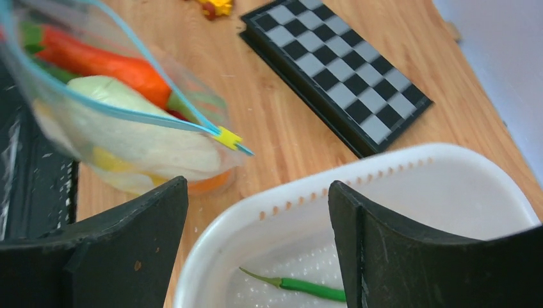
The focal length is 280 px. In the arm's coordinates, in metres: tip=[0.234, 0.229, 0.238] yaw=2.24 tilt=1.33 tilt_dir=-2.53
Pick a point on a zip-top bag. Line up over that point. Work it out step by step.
Zip-top bag: at (129, 113)
Spot straight below the gripper: (241, 215)
Error right in the picture ≈ -0.085 m
Error up in the picture ≈ 0.056 m
Picture right, in the arm's axes = (cos(yaw), sin(yaw)) = (cos(2.24), sin(2.24)) = (-0.620, 0.784)
Picture up, in the arm's axes = (-sin(yaw), cos(yaw)) = (-0.784, -0.620)
Move = error right * picture right + error up * picture up = -0.085 * (-0.620, 0.784) + 0.056 * (-0.784, -0.620) = (0.009, -0.101) m
Goal = tip + move = (0.234, 0.229) + (0.009, -0.101) = (0.243, 0.128) m
Length of the move = sqrt(0.009^2 + (-0.101)^2) = 0.101 m
Already lined up (within 0.02 m)? 0.101 >= 0.02, so no
